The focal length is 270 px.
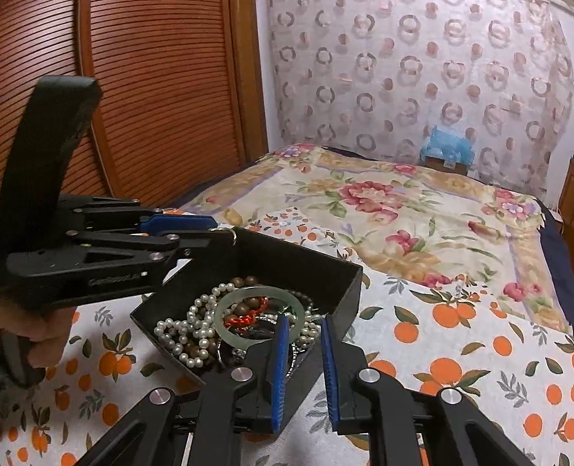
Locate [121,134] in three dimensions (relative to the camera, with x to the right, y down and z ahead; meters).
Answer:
(-0.578, -0.356, 0.754)

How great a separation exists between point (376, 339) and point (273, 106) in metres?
2.28

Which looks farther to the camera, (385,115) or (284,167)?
(385,115)

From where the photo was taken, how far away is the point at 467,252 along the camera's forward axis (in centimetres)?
65.6

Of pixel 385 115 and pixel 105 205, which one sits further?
pixel 385 115

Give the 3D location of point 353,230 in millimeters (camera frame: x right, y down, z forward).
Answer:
(201, -9, 796)

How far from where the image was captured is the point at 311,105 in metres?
1.97

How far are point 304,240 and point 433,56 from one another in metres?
1.68

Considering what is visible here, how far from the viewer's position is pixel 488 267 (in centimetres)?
59.4

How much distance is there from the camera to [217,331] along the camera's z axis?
18.2 centimetres

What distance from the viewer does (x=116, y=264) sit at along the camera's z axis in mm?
97

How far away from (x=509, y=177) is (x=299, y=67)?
1.77 m

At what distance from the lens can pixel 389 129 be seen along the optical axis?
5.749ft

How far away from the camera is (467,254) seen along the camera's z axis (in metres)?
0.65

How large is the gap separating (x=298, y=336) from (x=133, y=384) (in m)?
0.15

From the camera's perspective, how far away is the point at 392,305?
0.22 meters

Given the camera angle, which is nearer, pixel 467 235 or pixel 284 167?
pixel 467 235
